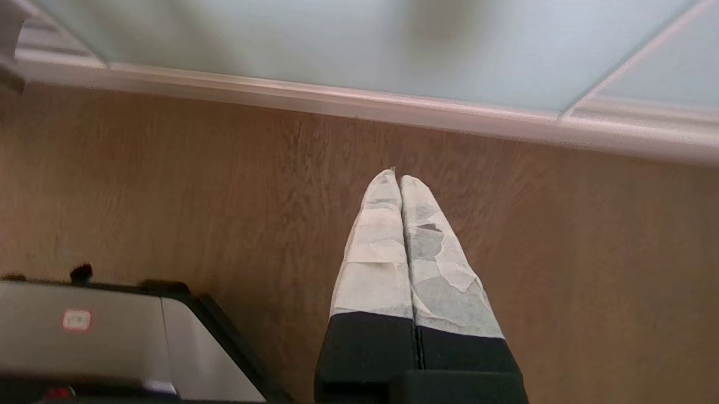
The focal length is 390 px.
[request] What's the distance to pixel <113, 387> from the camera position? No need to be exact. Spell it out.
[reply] four hundred thirty-nine millimetres
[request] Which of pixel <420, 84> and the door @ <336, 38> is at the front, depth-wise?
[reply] the door @ <336, 38>
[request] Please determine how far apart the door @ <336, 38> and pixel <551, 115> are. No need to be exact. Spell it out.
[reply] four hundred four millimetres
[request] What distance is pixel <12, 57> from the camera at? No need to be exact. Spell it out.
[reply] seven hundred twenty-six millimetres
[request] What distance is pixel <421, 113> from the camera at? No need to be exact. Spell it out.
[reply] seven hundred twenty-five millimetres
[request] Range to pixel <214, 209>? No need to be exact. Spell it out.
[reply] seven hundred forty millimetres
